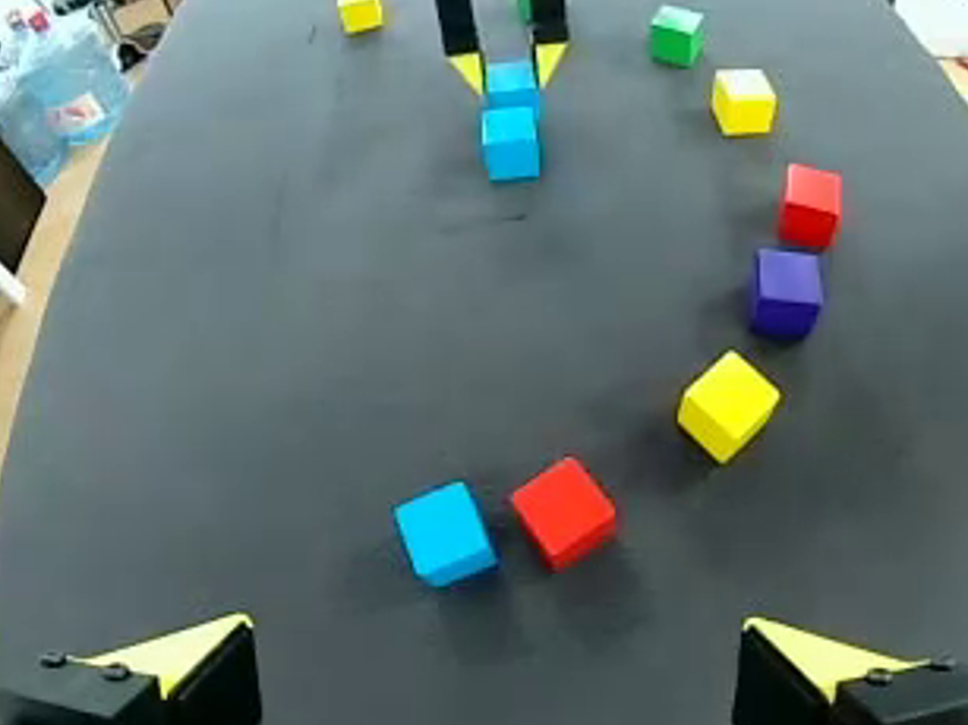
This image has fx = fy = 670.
sensor-to-small green cube at (676, 26) distance - 38.7 cm
breadth of the blue cube at (446, 537) - 3.1 cm
the red cube at (565, 512) width estimate - 3.2 cm
d(the red cube at (565, 512), the yellow cube at (726, 405)) - 8.0 cm
